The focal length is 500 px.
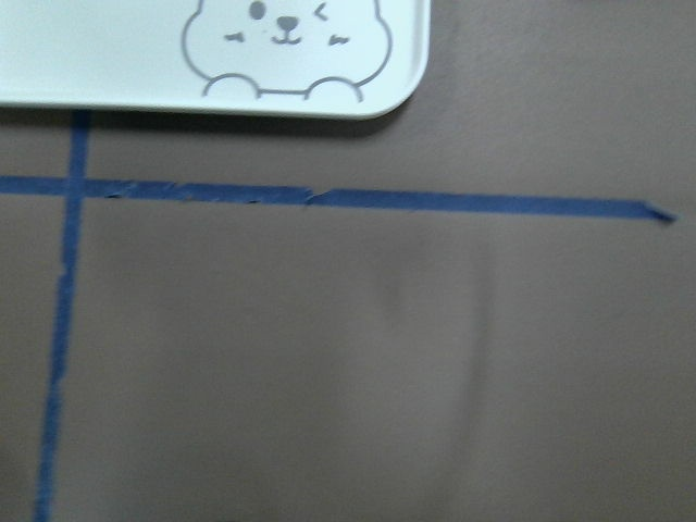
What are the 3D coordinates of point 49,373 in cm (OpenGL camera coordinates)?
(-15.9, -6.1, -26.7)

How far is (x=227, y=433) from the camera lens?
26.4 centimetres

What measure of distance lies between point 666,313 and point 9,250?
0.352 meters

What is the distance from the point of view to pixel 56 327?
268 millimetres

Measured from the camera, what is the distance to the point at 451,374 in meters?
0.265

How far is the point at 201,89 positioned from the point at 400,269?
0.472ft

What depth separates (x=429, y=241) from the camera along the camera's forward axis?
0.268m

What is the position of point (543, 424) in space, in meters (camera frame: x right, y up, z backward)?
(0.101, -0.087, -0.263)

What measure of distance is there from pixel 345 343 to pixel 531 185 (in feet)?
0.427

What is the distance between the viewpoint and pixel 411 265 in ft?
0.878

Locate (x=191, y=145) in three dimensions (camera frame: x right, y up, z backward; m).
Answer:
(-0.085, 0.062, -0.272)

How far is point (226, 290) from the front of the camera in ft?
0.879

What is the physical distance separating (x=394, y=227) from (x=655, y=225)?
0.139 meters

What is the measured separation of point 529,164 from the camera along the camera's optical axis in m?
0.270

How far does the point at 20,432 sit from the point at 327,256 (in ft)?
0.617

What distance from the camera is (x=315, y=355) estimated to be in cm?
26.6

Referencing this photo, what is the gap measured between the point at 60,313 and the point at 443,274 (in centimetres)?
20.5

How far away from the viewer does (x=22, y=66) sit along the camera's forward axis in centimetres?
27.3
